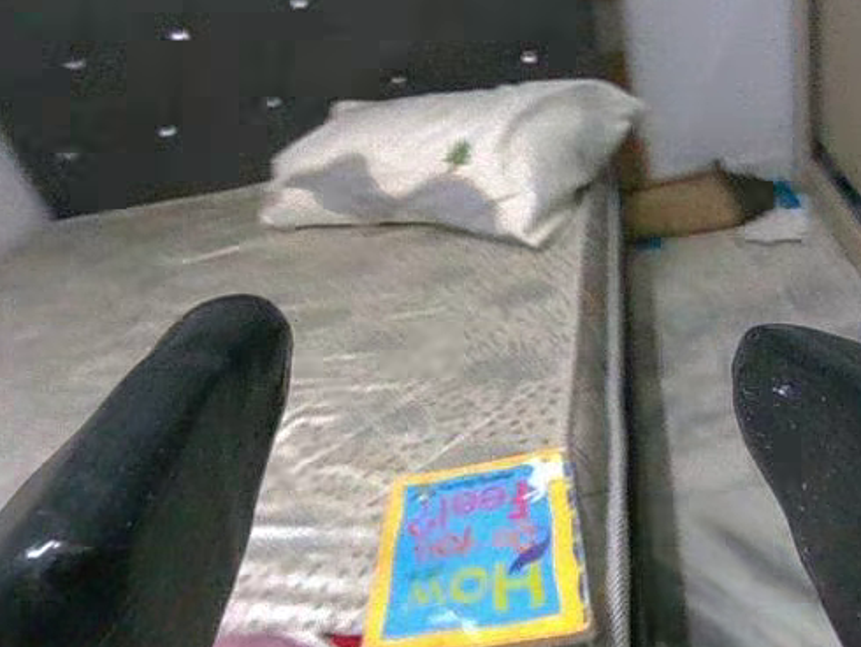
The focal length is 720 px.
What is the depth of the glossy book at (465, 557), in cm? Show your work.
True size ≈ 15.8 cm
Edges: (377, 569), (582, 542)
Size in the image = √((582 - 377)² + (569 - 542)²) = 207 px
Depth = focal length · true size / size in the image = 720 · 15.8 / 207 = 55.0 cm
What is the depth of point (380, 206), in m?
1.169
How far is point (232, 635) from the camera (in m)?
0.516
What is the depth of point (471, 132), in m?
1.075
